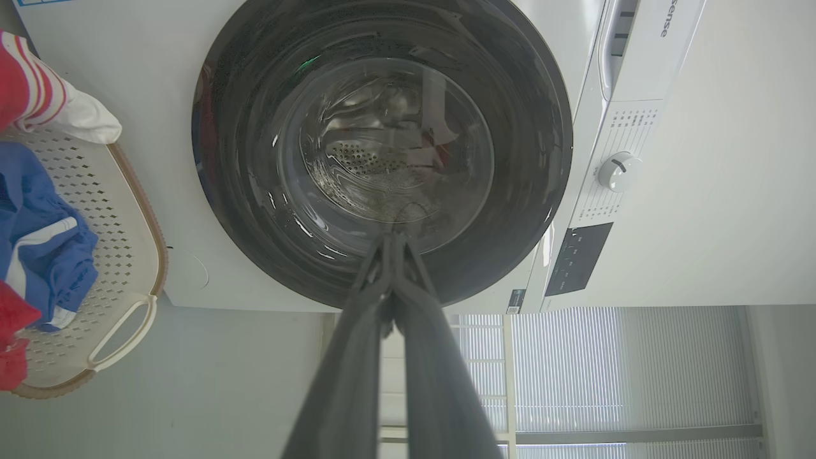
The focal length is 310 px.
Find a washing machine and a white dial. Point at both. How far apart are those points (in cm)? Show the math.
Washing machine: at (443, 120), depth ~ 43.4 cm
White dial: at (619, 173), depth ~ 44.9 cm
Offset across the image ~ 26.9 cm
Depth offset = 44.9 - 43.4 = 1.5 cm
Distance = sqrt(offset across the image**2 + depth offset**2) = sqrt(26.9**2 + 1.5**2) = 26.9 cm
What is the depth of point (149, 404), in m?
0.607
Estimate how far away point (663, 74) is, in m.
0.390
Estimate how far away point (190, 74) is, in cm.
39.0
